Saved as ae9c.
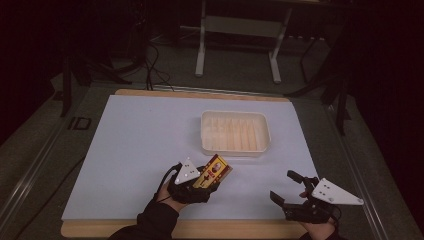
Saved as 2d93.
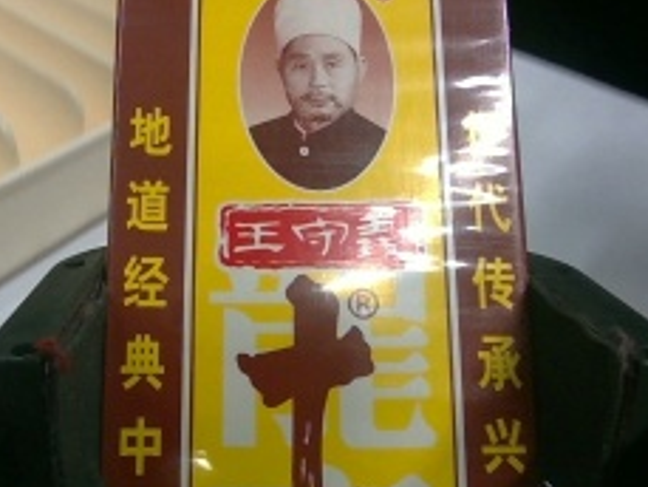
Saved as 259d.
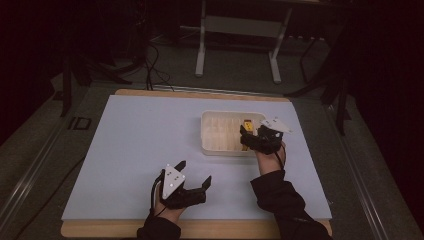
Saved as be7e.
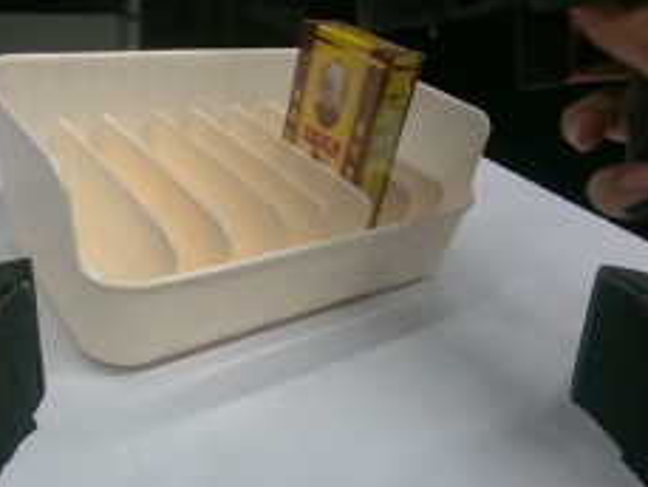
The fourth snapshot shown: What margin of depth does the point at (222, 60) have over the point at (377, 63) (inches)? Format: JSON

{"value_in": 3.1}

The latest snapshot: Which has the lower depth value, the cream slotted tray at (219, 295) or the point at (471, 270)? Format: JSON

{"value": "cream slotted tray at (219, 295)"}

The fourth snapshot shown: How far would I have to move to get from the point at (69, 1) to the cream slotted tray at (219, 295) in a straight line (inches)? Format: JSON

{"value_in": 79.0}

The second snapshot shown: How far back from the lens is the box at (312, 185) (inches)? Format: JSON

{"value_in": 3.2}

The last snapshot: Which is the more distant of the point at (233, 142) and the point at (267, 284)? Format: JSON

{"value": "point at (233, 142)"}

